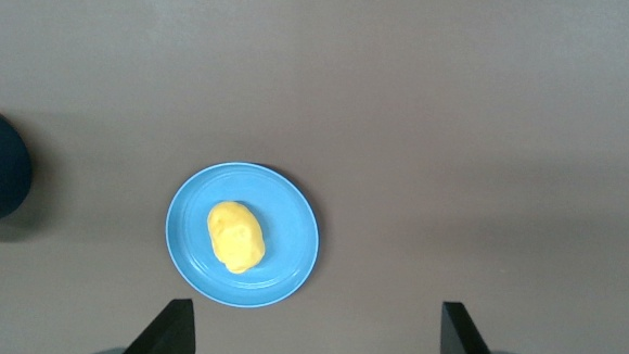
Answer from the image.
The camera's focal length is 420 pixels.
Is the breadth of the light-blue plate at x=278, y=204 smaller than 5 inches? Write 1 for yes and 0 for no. 0
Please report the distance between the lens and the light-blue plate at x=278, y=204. About 21.3 inches.
